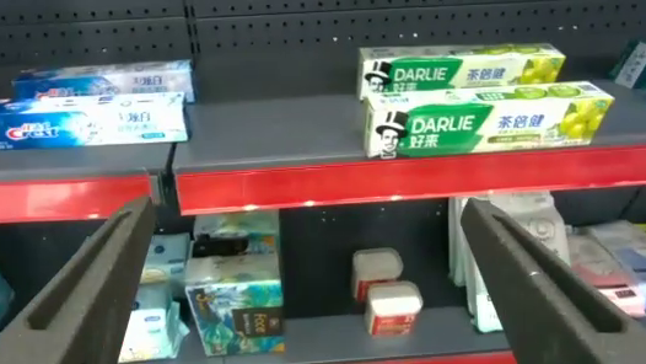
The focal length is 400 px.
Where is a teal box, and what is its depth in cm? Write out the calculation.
Pixel: (642, 71)
Endpoints: (642, 39), (642, 87)
Span in the image = 87 − 39 = 48 px
True span ≈ 5.4 cm
Distance from the camera = focal length × true span / span in the image = 400 × 5.4 / 48 = 45.0 cm
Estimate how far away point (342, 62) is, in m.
0.558
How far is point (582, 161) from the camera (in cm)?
38.6
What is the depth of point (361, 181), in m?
0.388
